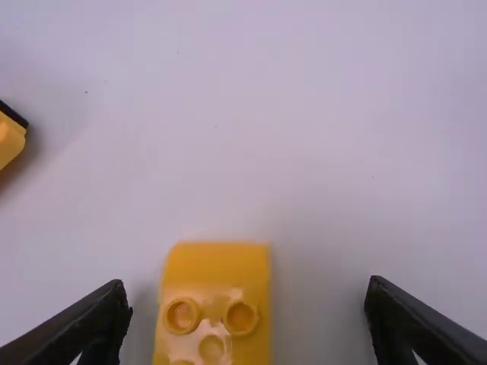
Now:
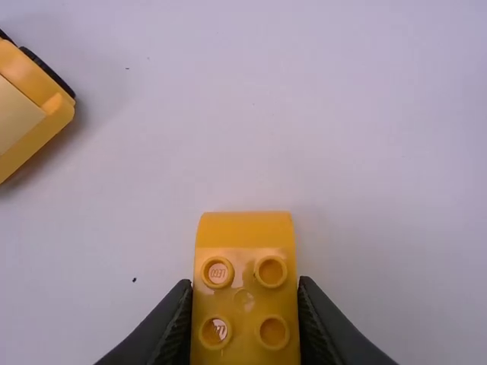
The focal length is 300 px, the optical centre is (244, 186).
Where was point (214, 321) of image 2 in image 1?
out of view
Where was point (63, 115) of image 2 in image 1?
[12, 145]
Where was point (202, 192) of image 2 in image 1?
[164, 219]
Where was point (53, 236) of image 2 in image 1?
[4, 277]
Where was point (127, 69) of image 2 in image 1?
[84, 92]
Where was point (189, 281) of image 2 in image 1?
on the gripper
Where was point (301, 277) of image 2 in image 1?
on the gripper
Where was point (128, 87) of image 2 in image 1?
[86, 110]
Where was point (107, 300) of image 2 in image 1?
hidden
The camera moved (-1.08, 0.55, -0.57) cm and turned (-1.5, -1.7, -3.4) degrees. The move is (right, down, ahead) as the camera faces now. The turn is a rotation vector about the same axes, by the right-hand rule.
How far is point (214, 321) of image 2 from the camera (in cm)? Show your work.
Match in image 1: out of view, so can't triangulate
Estimated depth ≈ 8.4 cm
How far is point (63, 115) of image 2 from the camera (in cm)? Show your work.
Match in image 1: (12, 145)
Lens distortion: small
Without the rotation = (12, 145) rotated by (1.5, 1.7, 3.4) degrees = (28, 125)
Disparity in x = 28 − 63 = -35 px
Pixels from centre = 28 − 244 = -216 px
Depth = (focal length × move right − pixels from centre × move ahead) ÷ disparity = (300 × (-1.08) − (-216) × (-0.57)) ÷ (-35) = (-324 − 123.12) ÷ (-35) = -447.12 ÷ (-35) = 12.8 cm
